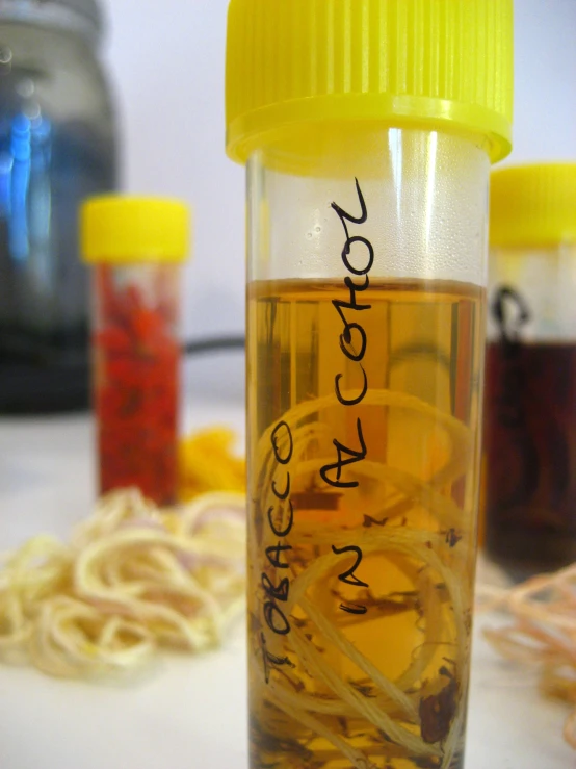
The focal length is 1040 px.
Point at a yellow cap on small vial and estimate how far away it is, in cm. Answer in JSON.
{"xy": [134, 230], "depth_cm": 27.7}
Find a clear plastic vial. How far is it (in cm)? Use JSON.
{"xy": [136, 339], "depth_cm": 28.3}
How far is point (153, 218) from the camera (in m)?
0.276
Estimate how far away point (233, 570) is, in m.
0.235
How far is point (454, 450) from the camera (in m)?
0.170
